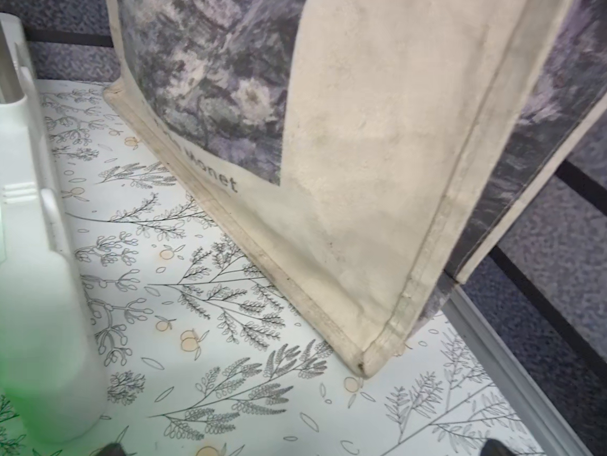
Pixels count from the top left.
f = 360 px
Measured from the camera, point (473, 434) is 20 cm away.
Measured from the camera, point (227, 65) is 21 cm away.
Measured from the camera, point (568, 352) is 28 cm away.
Measured from the camera, point (194, 354) is 20 cm away.
Measured from the camera, point (456, 64) is 15 cm away.
Measured from the camera, point (34, 426) is 14 cm away.
As far as I can tell, point (372, 164) is 18 cm from the camera.
